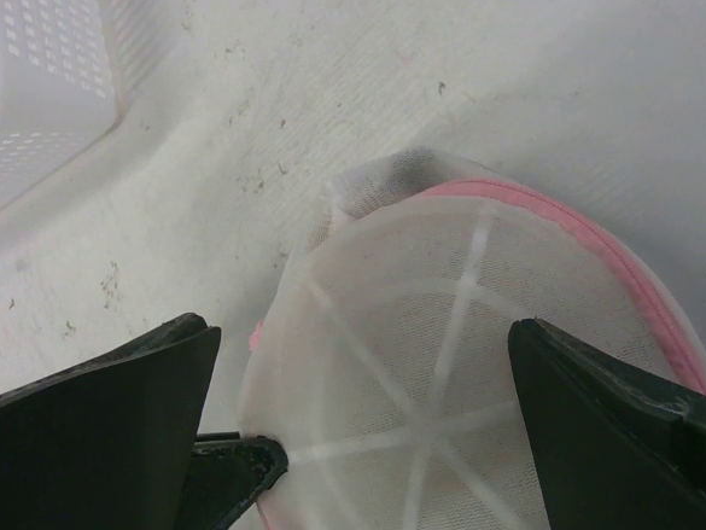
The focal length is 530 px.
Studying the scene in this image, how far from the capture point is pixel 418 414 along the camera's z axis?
15.3 centimetres

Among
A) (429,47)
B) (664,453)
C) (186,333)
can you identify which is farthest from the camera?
(429,47)

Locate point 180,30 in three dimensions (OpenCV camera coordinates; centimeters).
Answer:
(-12.4, -16.9, 37.8)

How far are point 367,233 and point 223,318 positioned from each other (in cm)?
21.1

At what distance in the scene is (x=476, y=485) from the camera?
0.145m

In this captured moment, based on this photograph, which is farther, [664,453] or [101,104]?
[101,104]

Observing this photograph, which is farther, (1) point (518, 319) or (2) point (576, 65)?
(2) point (576, 65)

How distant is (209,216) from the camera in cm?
36.1

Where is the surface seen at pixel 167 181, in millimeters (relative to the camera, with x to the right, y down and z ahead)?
(-135, -61, 384)

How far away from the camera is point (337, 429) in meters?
0.170

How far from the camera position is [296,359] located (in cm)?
18.3

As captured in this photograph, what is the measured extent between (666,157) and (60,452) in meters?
0.237

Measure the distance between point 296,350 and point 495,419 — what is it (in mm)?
71

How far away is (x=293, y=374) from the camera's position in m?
0.184

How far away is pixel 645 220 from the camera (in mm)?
222

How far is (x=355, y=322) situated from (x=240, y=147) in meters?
0.217

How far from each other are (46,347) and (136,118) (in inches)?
8.72

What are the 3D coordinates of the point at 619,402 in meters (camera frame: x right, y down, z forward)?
(0.043, 0.022, 0.083)

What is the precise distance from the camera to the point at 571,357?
0.105 metres

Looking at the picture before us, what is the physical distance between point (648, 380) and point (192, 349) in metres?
0.103

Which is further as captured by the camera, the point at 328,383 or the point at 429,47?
the point at 429,47

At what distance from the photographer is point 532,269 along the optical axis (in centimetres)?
14.7

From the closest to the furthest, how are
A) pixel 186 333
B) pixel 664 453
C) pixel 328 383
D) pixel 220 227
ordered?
pixel 664 453 → pixel 186 333 → pixel 328 383 → pixel 220 227
